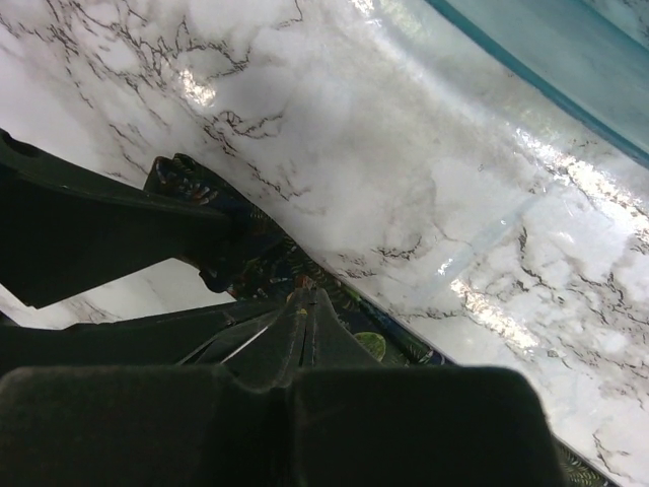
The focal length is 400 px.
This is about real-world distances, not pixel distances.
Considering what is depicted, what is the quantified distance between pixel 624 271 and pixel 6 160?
209 mm

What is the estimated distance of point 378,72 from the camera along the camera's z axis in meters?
0.148

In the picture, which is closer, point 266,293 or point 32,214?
point 32,214

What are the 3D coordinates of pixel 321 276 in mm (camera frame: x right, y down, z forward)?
(-2, 14, 180)

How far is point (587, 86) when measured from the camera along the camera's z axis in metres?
0.136

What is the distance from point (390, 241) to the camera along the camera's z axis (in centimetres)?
17.2

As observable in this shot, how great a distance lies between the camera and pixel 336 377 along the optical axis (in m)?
0.034

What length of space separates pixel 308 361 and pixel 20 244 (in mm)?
92

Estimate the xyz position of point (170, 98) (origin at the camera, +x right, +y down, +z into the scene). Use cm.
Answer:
(-6.6, -6.2, 16.8)

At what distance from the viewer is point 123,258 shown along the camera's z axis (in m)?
0.145

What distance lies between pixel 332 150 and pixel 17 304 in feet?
0.692

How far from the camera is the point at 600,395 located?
17.9 cm

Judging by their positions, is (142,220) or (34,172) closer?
(34,172)

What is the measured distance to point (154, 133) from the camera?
0.175 meters

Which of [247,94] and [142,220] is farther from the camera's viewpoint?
[247,94]

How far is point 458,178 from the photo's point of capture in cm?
15.7

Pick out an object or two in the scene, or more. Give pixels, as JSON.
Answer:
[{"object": "tie", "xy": [375, 340]}]

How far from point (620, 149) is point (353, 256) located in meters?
0.108
